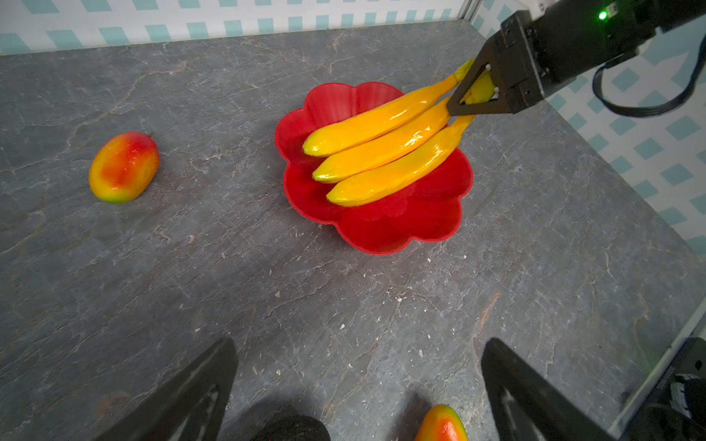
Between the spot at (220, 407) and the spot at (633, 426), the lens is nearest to the spot at (220, 407).
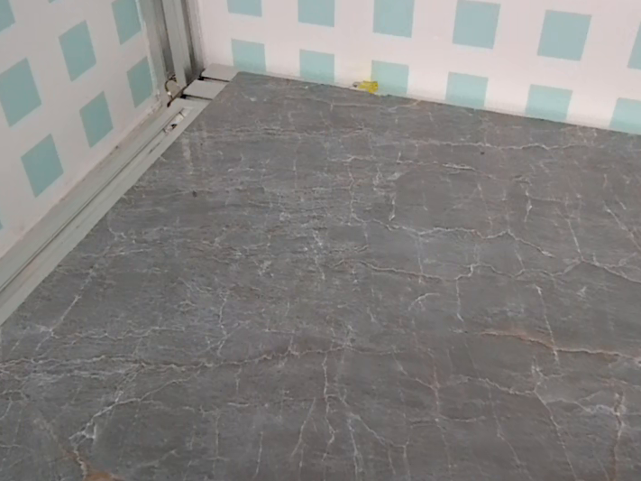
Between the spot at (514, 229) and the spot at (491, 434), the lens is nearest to the spot at (491, 434).
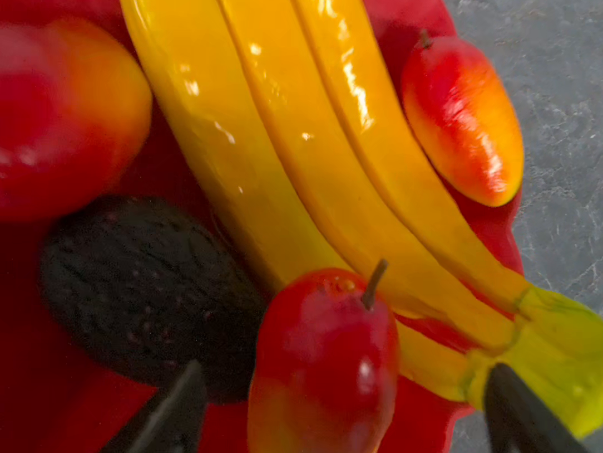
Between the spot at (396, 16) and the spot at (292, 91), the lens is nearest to the spot at (292, 91).
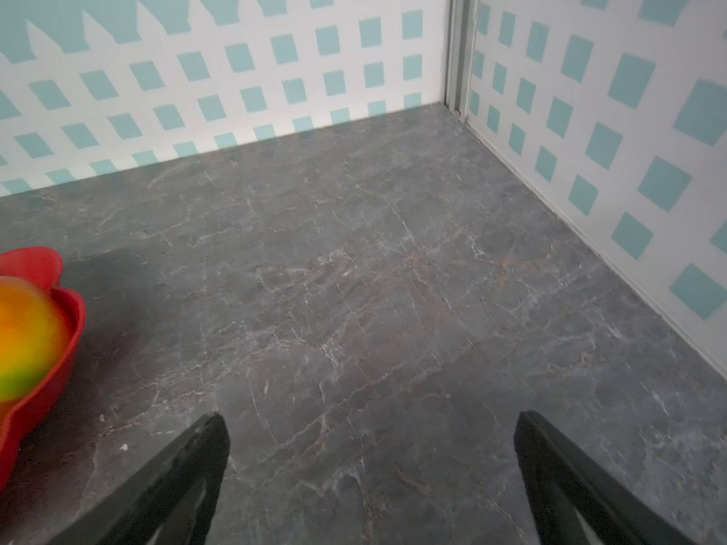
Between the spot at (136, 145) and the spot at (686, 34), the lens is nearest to the spot at (686, 34).
